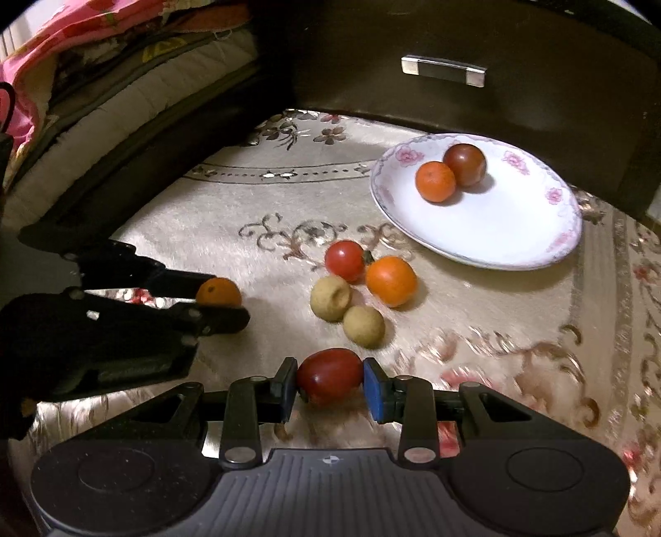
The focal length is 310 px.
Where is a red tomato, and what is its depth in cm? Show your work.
Position in the image: (343, 258)
Opposite edges: (327, 249), (364, 268)
Size in the image = √((364 − 327)² + (268 − 249)²) = 42 px
Actual size ≈ 2.8 cm
Depth = focal length × actual size / size in the image = 310 × 2.8 / 42 = 20.7 cm
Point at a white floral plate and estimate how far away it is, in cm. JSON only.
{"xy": [519, 220], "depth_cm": 22.1}
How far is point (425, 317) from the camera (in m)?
0.192
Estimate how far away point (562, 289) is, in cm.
18.5
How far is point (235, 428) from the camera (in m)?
0.065
